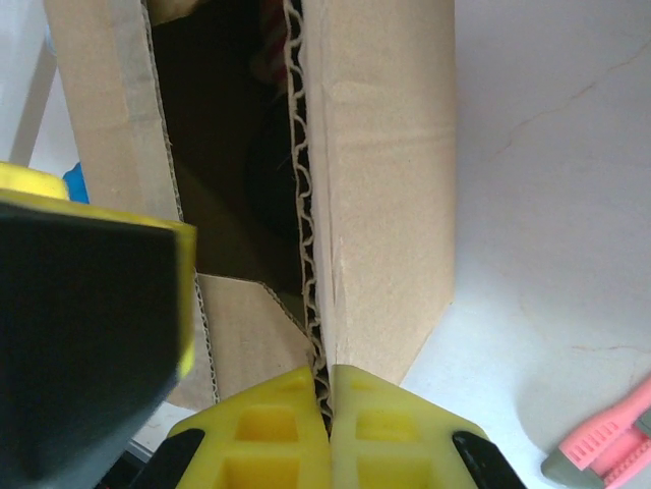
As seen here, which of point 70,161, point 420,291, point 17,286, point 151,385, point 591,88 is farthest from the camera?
point 70,161

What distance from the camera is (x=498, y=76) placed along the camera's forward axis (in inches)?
11.98

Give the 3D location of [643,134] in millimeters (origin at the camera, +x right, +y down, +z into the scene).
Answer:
(214, -73, 265)

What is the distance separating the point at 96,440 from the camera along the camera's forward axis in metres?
0.07

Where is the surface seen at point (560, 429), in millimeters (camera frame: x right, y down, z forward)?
(157, 122, 262)

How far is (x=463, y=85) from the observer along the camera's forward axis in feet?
1.03

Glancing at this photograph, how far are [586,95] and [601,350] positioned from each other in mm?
176

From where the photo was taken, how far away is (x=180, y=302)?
87 millimetres

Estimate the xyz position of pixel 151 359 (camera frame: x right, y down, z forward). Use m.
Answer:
(-0.035, 0.023, 0.082)

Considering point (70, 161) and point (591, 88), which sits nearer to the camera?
point (591, 88)

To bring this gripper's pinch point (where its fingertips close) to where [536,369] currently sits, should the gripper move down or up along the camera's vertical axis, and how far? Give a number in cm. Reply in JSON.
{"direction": "down", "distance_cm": 5.2}

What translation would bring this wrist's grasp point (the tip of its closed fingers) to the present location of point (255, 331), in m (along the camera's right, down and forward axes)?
(-0.028, 0.000, 0.061)

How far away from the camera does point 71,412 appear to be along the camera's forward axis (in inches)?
2.63

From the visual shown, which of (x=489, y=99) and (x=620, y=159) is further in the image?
(x=489, y=99)

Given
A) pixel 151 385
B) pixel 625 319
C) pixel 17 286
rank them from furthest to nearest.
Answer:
pixel 625 319
pixel 151 385
pixel 17 286

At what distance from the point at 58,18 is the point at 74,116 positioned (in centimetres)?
3.7

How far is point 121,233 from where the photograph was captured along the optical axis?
0.07 metres

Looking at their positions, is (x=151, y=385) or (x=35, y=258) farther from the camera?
(x=151, y=385)

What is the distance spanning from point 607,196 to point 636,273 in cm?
5.4

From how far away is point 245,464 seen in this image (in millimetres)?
60

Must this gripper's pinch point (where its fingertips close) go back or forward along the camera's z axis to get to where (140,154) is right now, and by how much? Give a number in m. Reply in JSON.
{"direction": "forward", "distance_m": 0.062}

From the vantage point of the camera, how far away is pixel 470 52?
1.032 ft

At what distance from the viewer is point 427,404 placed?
0.07 m

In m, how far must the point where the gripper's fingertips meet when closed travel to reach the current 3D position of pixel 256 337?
0.07

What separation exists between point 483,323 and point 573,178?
119 millimetres

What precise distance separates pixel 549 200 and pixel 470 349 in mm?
121

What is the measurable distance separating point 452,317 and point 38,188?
262mm
